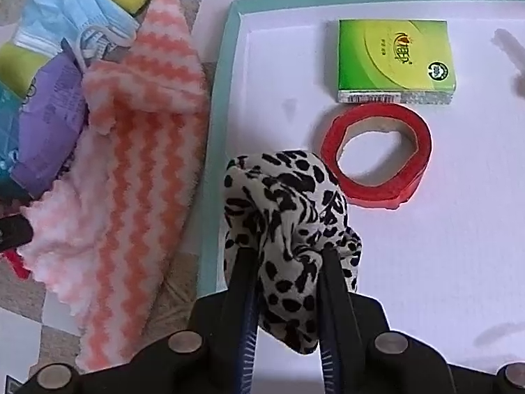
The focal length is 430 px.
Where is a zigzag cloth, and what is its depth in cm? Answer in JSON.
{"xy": [135, 187], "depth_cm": 23.6}
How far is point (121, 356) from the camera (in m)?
0.196
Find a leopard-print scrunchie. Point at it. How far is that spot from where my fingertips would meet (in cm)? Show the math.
Where the fingertips would meet: at (284, 265), depth ≈ 12.9 cm
Leopard-print scrunchie: at (282, 194), depth ≈ 11.6 cm
Forward = object depth - fingertip depth = 11.6 - 12.9 = -1.3 cm
Right of the fingertips ≈ -0.1 cm
Down from the fingertips ≈ -2.4 cm
Straight-line distance = sqrt(forward^2 + right^2 + down^2) = sqrt((-1.3)^2 + (-0.1)^2 + (-2.4)^2) = 2.7 cm
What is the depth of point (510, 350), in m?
0.172
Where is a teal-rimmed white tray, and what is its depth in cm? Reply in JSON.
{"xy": [215, 145], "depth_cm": 22.3}
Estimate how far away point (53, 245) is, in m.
0.229
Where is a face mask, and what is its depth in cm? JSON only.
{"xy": [72, 5], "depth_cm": 26.6}
